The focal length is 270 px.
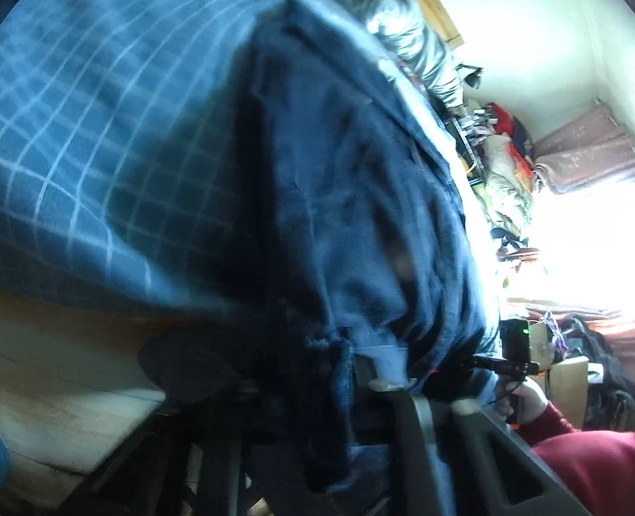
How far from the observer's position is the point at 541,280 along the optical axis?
163.7cm

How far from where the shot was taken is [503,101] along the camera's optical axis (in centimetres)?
179.7

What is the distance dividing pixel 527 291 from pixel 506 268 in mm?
304

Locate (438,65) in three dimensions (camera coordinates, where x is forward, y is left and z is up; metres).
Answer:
(1.188, -0.713, 1.159)

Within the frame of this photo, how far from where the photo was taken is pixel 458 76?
1.285 m

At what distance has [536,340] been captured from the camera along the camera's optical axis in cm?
102.1

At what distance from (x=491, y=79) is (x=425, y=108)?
1.524 meters

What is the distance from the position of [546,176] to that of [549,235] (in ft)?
1.598

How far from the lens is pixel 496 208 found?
1.678m

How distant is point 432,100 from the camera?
1.426m

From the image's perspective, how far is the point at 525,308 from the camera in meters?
1.416

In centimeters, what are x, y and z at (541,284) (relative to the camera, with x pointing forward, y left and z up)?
(163.6, -182.0, -19.1)

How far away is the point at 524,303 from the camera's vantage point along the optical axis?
57.73 inches

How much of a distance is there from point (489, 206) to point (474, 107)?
0.908 metres

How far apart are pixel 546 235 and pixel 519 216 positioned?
0.337m

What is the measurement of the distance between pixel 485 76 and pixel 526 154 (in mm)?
767

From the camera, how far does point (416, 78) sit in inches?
51.99

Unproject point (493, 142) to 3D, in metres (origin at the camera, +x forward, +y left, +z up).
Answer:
(1.758, -1.462, 0.983)
